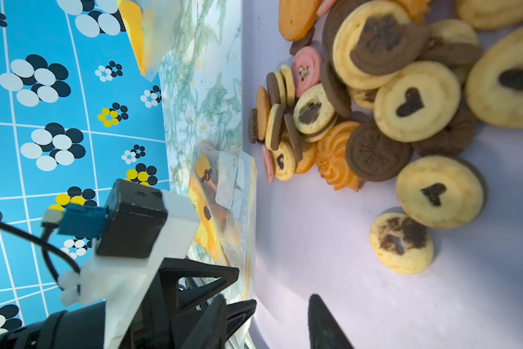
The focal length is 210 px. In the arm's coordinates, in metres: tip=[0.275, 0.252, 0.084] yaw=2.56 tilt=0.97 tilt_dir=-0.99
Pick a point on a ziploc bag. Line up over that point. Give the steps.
Ziploc bag: pixel (151, 17)
Going straight down, the gripper lands at: (355, 259)
Gap right in the picture ~ -0.340 m
Gap up in the picture ~ 0.270 m
Picture right, in the arm's axes = (cos(yaw), sin(yaw)) = (cos(2.56), sin(2.56)) = (-0.836, 0.549)
Picture up, in the arm's axes = (-sin(yaw), cos(yaw)) = (-0.549, -0.836)
Move = gap right * picture right + gap up * picture up = -0.340 * (-0.836, 0.549) + 0.270 * (-0.549, -0.836) = (0.136, -0.412) m
Target = tip + move = (0.275, 0.252) + (0.136, -0.412) = (0.411, -0.160) m
Distance to move = sqrt(0.136**2 + (-0.412)**2) = 0.434 m
Lined up before the move (within 0.02 m)? 0.434 >= 0.02, so no
